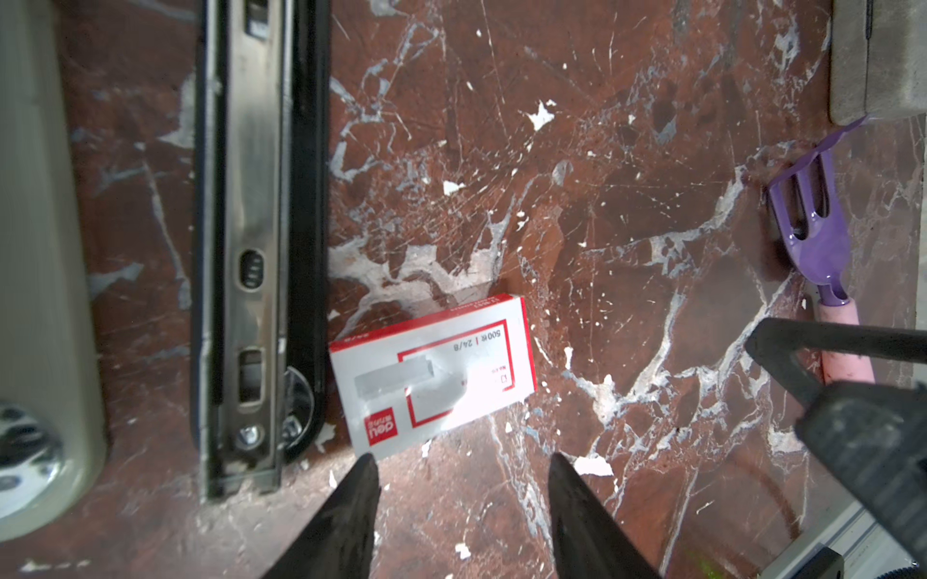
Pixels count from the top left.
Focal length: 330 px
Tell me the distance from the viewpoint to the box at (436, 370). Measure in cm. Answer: 11.7 centimeters.
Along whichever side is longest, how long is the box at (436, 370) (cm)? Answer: 7.2 centimeters.
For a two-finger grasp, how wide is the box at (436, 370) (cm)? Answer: 4.1 centimeters.
